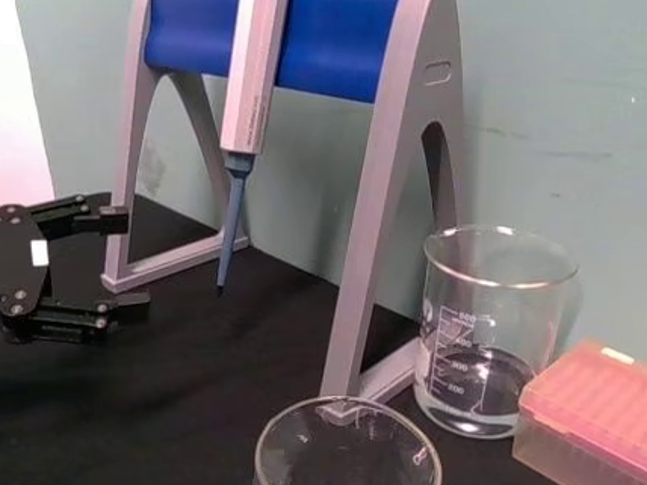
Q: Please report the distance between the lens and the surface at (135, 470). I need it in inches.
A: roughly 13.8 inches
Q: Need depth of the surface at (213, 334) from the camera. I need it in inches.
A: roughly 19.5 inches
Q: How far away does the surface at (254, 244) sit from the point where this was shot? I need it in inches.
A: roughly 26.3 inches
